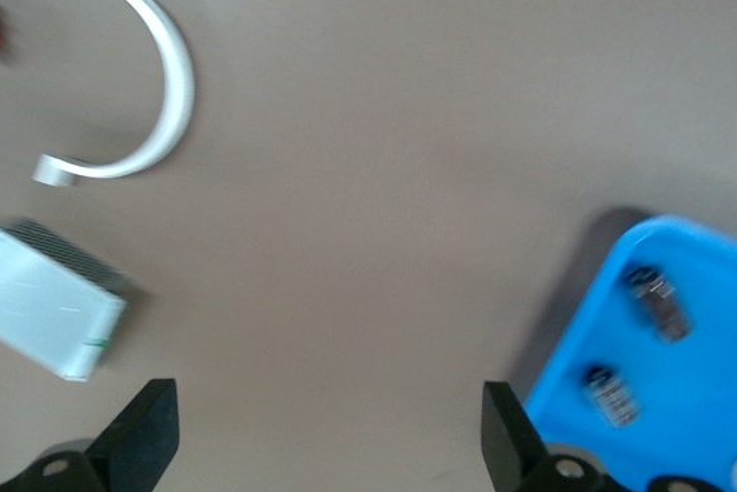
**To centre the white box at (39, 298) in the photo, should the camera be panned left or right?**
left

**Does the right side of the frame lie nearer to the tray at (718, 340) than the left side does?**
yes

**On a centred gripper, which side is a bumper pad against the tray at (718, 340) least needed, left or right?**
left

